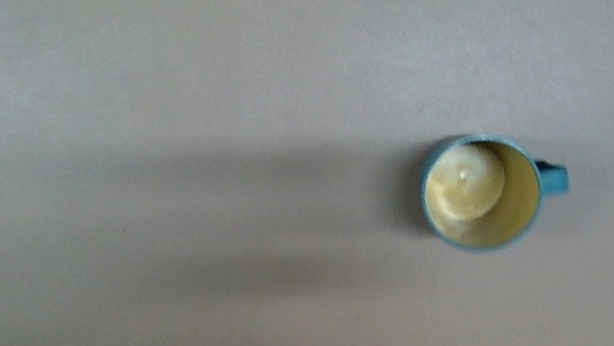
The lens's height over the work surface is 18.0 inches.
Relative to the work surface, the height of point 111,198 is 0.0 inches.
